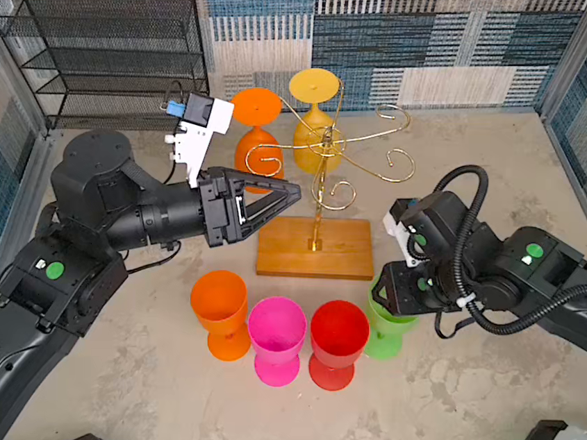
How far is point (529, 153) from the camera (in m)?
1.16
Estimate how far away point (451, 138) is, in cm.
119.8
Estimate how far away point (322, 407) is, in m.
0.83
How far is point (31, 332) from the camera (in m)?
0.43
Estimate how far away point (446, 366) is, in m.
0.87
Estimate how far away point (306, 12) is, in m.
1.07
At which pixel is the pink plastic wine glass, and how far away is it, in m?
(278, 325), 0.816 m
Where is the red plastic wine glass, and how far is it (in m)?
(340, 329), 0.780 m
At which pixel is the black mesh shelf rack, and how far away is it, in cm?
(71, 32), 107.7 cm
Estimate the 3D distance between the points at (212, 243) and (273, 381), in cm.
46.6
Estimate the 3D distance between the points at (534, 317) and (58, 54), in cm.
101.0
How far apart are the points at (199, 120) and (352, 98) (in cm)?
79.3
